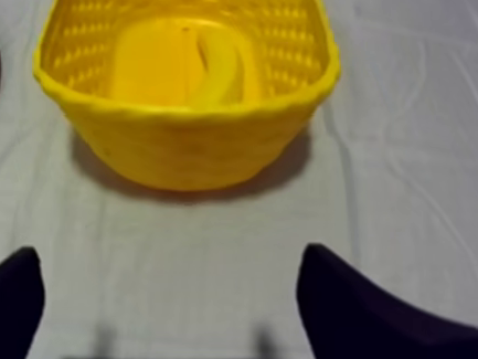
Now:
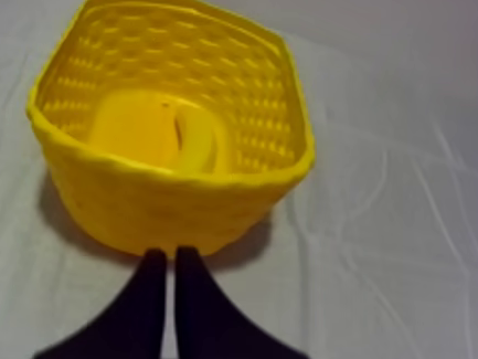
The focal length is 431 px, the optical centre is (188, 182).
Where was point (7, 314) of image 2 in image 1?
[57, 272]
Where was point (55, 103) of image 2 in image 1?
[66, 55]
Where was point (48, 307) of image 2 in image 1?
[95, 259]
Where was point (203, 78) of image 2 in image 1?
out of view
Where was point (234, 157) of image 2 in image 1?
[263, 71]
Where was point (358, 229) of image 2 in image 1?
[401, 131]
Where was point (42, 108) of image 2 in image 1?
[51, 66]
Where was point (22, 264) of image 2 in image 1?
[64, 220]
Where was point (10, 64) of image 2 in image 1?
[21, 20]
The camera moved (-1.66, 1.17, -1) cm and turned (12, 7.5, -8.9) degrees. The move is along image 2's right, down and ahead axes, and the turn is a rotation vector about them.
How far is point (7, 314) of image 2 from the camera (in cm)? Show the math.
In image 1: (57, 272)
Lens distortion: too large to triangulate
Depth ≈ 25.2 cm
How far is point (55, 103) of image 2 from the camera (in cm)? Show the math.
In image 1: (66, 55)
Lens distortion: too large to triangulate
Depth ≈ 28.8 cm
